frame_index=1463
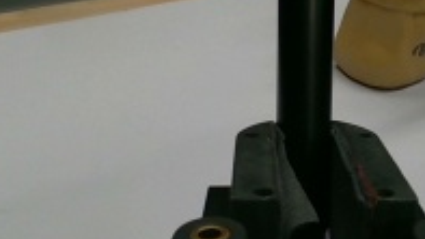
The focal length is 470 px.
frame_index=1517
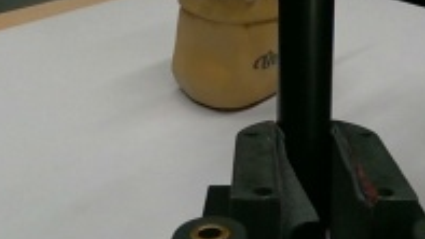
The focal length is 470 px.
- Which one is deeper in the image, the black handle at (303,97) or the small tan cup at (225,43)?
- The more distant is the small tan cup.
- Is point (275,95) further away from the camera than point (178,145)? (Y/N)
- Y
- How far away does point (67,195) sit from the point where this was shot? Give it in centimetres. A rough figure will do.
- Looks like 24 cm.
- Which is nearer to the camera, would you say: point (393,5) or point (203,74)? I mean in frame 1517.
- Looks like point (203,74).
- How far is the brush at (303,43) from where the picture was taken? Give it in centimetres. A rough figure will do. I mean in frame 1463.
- That's 9 cm.
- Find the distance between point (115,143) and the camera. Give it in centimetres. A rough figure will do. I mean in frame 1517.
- The depth is 28 cm.
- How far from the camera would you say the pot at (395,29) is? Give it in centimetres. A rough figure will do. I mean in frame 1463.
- It's about 31 cm away.
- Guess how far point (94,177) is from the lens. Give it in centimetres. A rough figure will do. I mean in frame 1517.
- It's about 25 cm away.
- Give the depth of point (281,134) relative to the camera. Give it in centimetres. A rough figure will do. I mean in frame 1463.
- That's 9 cm.
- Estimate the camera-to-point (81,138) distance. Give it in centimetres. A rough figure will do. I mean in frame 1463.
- It's about 28 cm away.
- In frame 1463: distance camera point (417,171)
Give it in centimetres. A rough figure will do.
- Approximately 26 cm.
